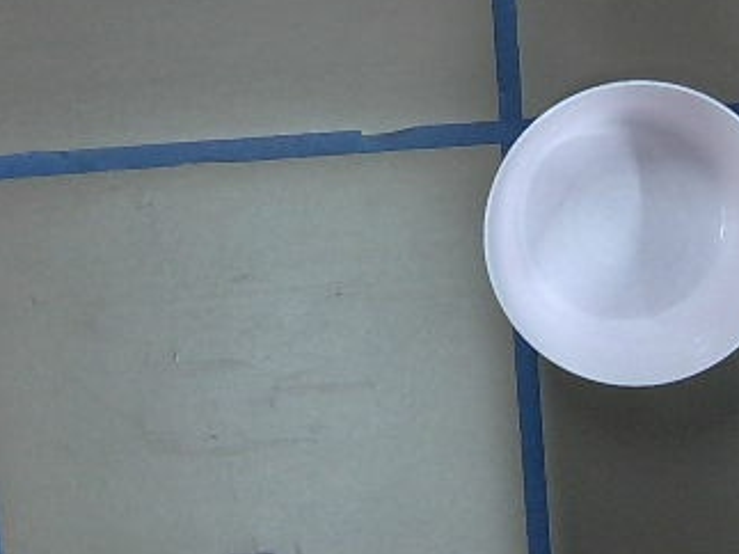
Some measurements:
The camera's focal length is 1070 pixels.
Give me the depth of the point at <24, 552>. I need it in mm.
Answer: 512 mm
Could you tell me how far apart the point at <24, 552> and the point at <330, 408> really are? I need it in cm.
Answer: 15.2 cm
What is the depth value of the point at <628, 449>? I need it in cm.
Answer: 46.8 cm
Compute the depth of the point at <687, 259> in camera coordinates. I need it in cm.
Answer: 43.8 cm
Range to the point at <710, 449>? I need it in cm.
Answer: 46.4 cm
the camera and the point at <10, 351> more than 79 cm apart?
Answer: No
